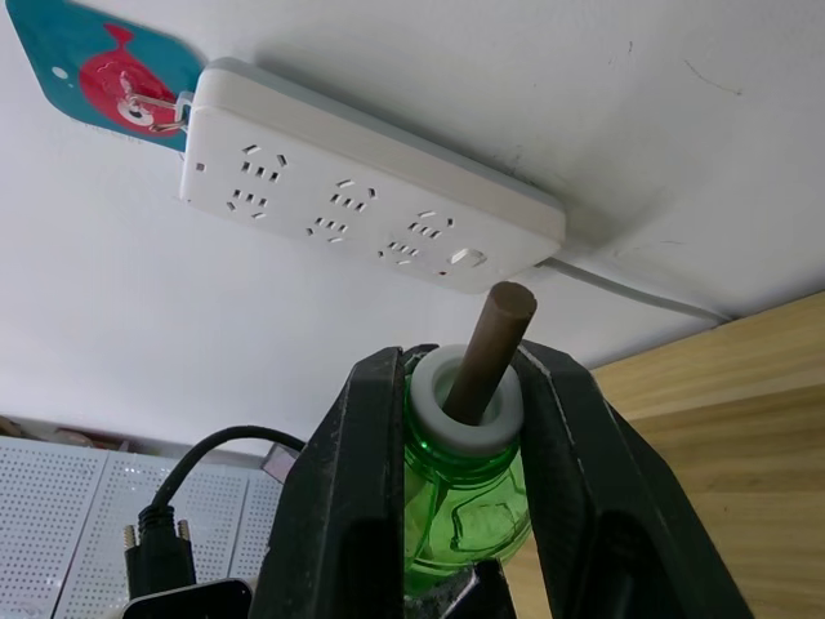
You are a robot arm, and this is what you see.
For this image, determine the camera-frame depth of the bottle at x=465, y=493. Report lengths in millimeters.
About 88 millimeters
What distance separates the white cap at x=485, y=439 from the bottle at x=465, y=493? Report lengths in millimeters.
About 15 millimeters
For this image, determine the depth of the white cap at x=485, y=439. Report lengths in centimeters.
About 8.0 centimeters
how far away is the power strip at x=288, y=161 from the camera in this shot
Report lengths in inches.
About 8.1 inches
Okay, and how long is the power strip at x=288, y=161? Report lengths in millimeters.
About 172 millimeters
